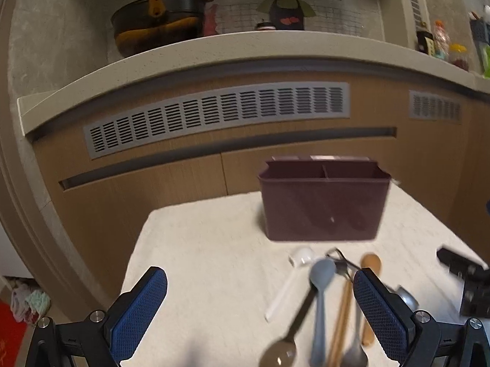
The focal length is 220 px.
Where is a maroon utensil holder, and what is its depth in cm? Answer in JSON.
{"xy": [313, 198], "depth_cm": 28.8}
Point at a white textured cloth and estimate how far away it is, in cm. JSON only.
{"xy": [193, 365], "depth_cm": 17.4}
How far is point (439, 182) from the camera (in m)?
0.579
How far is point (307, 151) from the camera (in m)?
0.470
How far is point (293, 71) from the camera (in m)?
0.383
